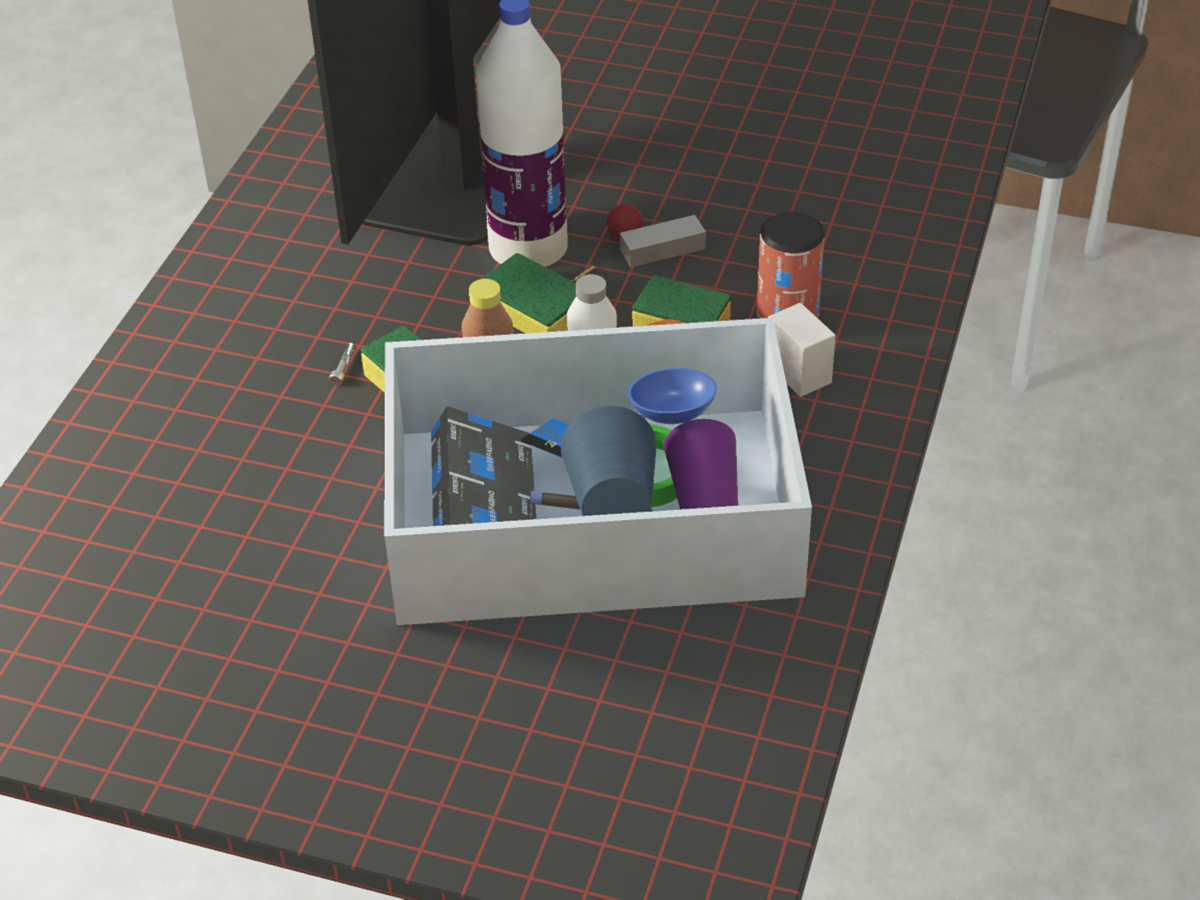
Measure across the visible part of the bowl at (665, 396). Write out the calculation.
Physical span ~ 8.3 cm
Opposite edges: (628, 396), (714, 396)
Span in the image = 714 - 628 = 86 px
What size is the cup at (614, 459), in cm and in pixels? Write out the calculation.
Physical span ~ 8.6 cm
Opposite edges: (564, 463), (655, 457)
Span in the image = sqrt((655 - 564)**2 + (463 - 457)**2) = 91 px
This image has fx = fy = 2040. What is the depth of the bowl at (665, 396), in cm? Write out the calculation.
Depth = focal length * physical span / span in the image = 2040 * 8.3 / 86 = 196.9 cm
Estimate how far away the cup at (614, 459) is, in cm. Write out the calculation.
Depth = focal length * physical span / span in the image = 2040 * 8.6 / 91 = 192.8 cm
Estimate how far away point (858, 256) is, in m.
2.255
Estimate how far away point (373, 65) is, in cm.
207.4
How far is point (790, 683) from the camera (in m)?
1.825
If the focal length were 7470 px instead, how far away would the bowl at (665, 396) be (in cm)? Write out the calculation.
Depth = focal length * physical span / span in the image = 7470 * 8.3 / 86 = 720.9 cm
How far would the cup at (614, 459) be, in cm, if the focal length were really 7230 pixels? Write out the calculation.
Depth = focal length * physical span / span in the image = 7230 * 8.6 / 91 = 683.3 cm
